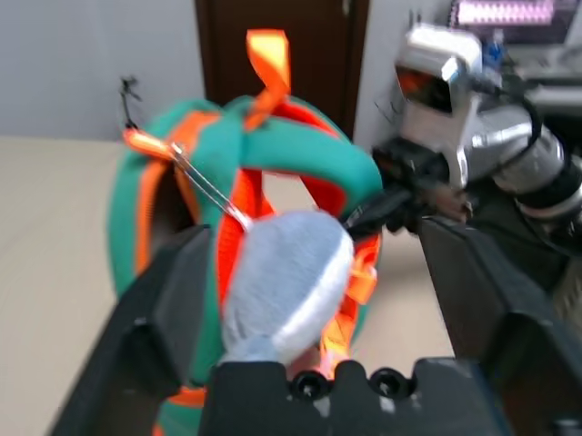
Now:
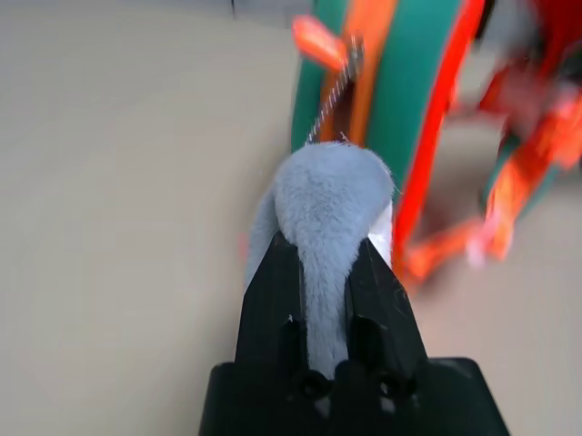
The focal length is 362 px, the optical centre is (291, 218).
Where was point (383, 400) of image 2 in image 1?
on the gripper
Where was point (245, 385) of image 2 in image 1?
on the gripper
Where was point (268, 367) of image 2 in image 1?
on the gripper
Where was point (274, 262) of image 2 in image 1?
on the gripper
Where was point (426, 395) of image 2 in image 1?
on the gripper
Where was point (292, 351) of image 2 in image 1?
on the gripper
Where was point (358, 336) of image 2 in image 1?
on the gripper
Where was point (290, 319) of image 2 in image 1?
on the gripper
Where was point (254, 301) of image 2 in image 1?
on the gripper
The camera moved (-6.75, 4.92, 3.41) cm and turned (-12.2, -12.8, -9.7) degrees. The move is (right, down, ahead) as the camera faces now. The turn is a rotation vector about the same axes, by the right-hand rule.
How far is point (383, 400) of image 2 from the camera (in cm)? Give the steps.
In image 1: it moves with the camera, so can't triangulate
Depth ≈ 6.0 cm
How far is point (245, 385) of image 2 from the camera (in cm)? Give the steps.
In image 1: it moves with the camera, so can't triangulate
Depth ≈ 6.4 cm
